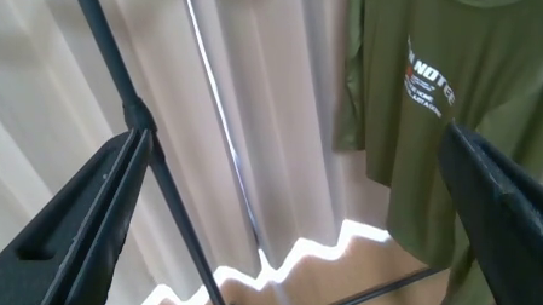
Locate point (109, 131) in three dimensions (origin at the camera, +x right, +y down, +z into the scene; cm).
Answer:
(-29.3, -3.8, 70.4)

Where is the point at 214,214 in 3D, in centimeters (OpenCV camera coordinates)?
(-13.4, 14.5, 92.0)

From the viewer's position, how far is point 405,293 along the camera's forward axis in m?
1.05

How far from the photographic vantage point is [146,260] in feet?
3.07

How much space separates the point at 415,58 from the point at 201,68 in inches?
14.04

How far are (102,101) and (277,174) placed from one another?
405 mm

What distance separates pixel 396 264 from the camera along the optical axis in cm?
111.3

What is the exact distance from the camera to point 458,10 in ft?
1.36

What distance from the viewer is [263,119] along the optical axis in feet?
2.60

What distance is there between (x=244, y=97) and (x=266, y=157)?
16.5 centimetres

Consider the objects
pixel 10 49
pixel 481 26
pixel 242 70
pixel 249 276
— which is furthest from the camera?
pixel 249 276

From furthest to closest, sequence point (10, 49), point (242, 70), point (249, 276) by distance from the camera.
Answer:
point (249, 276) → point (242, 70) → point (10, 49)

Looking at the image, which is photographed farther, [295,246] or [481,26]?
[295,246]

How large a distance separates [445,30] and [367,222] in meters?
0.75

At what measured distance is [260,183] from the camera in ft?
2.95

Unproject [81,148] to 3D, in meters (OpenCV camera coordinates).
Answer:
(-0.344, -0.008, 0.705)

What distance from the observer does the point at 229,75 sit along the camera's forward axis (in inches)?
27.98

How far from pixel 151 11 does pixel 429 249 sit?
0.56 m

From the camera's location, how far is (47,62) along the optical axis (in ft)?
1.96

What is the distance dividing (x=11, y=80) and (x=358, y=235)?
3.058 ft

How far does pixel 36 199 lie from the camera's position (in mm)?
747

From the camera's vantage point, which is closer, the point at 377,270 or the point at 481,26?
the point at 481,26

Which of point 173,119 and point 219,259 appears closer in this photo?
point 173,119
